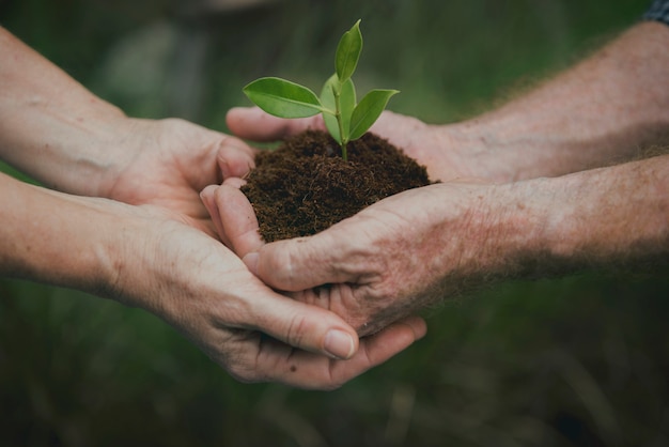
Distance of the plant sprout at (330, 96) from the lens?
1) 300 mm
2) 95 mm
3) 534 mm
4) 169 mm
3
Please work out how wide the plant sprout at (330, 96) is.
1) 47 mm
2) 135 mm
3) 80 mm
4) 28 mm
3
